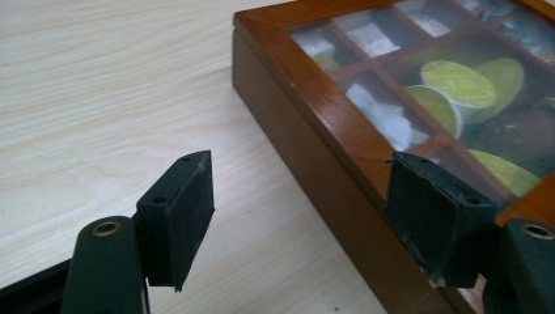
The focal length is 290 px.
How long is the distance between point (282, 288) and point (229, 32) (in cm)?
22.2

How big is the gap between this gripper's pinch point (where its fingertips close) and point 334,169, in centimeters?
3.3

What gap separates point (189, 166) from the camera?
0.09 meters

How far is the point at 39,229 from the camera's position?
0.486 ft

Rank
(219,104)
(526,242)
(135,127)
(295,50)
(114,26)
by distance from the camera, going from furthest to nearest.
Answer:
(114,26) → (219,104) → (135,127) → (295,50) → (526,242)

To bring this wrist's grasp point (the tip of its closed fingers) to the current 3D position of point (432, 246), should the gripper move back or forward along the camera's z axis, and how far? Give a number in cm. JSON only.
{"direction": "back", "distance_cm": 3.8}

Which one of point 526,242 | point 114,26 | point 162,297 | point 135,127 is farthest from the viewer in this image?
point 114,26

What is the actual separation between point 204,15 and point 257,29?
13.0 centimetres

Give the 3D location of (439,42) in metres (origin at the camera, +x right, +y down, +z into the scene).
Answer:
(0.120, -0.085, 0.209)

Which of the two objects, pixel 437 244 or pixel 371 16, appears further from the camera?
pixel 371 16

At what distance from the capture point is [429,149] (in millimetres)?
148

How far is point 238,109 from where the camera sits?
0.696 feet

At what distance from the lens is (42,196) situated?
15.8 cm

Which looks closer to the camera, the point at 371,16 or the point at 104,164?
the point at 104,164

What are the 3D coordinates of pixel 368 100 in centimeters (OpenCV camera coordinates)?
(5.2, -3.3, 16.2)

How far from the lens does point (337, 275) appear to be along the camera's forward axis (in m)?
0.16

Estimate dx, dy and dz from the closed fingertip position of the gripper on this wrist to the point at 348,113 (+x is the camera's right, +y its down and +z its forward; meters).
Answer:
(0.026, -0.029, 0.028)

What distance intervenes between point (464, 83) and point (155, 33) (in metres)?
0.25

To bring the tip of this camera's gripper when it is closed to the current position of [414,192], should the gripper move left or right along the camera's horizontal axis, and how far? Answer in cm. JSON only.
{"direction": "right", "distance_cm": 3.1}

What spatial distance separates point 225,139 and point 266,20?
81 millimetres

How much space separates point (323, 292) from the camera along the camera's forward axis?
0.15m

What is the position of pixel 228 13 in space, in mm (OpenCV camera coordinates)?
(-48, -141, 278)

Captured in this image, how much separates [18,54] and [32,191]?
0.12 metres

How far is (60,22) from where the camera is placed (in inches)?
9.38

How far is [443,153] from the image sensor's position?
14.8cm

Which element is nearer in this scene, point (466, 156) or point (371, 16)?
point (466, 156)

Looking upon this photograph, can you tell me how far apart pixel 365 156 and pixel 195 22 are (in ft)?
0.71
